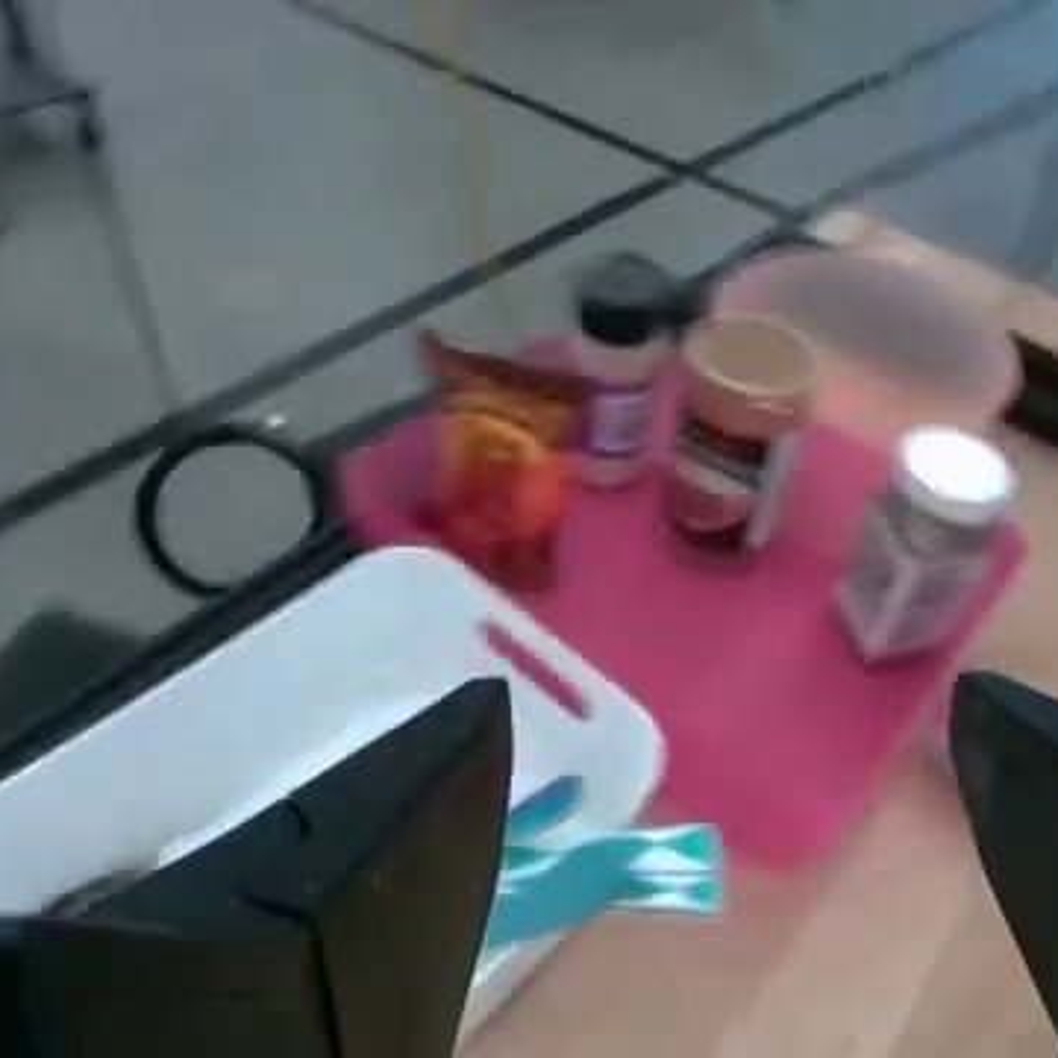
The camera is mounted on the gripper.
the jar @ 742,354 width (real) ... 5.2 centimetres
